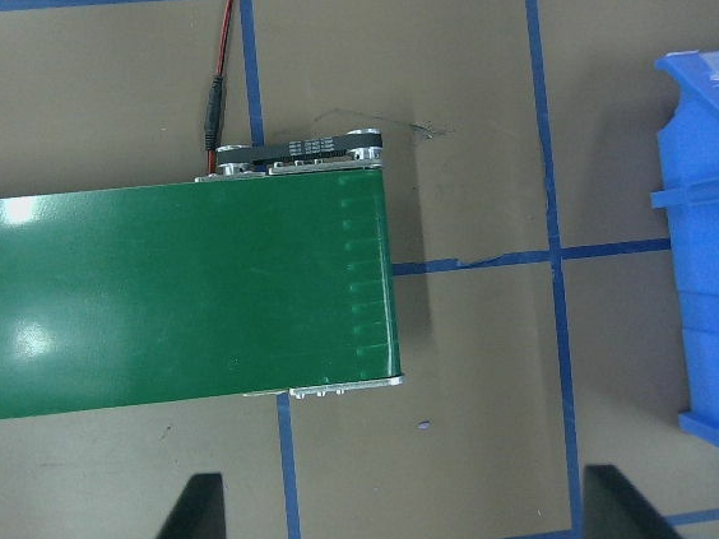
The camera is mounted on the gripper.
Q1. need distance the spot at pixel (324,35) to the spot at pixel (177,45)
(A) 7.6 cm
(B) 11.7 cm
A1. (B)

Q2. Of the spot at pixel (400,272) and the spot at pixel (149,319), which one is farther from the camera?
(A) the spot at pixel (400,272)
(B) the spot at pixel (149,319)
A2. (A)

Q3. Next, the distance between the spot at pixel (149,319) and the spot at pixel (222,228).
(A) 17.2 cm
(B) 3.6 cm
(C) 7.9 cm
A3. (C)

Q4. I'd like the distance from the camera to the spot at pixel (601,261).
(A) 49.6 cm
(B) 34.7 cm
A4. (A)

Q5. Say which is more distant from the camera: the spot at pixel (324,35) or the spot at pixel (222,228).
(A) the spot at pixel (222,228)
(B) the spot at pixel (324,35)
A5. (B)

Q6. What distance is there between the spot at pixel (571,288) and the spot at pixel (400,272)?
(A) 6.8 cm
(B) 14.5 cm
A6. (B)

